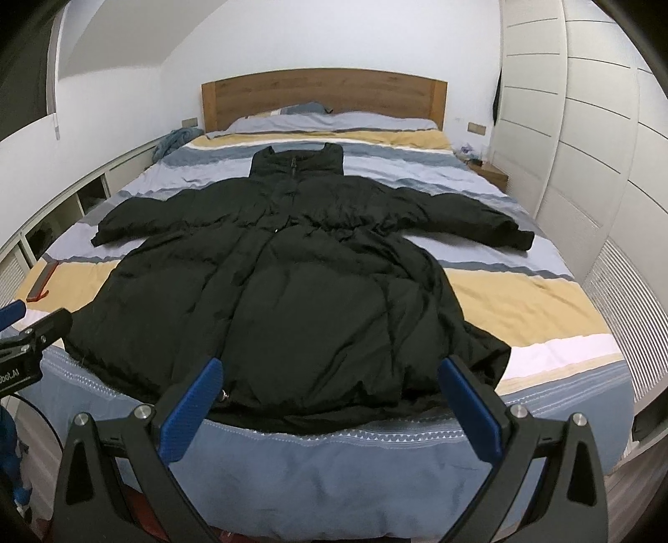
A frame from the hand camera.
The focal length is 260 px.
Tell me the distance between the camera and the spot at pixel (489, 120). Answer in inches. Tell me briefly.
Around 54.9 inches.

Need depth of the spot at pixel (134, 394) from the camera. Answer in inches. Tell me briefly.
Around 7.7 inches.

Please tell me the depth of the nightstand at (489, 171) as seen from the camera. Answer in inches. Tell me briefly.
Close to 53.6 inches.

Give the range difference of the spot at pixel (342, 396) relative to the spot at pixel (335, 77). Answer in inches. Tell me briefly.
Around -45.1 inches, I think.

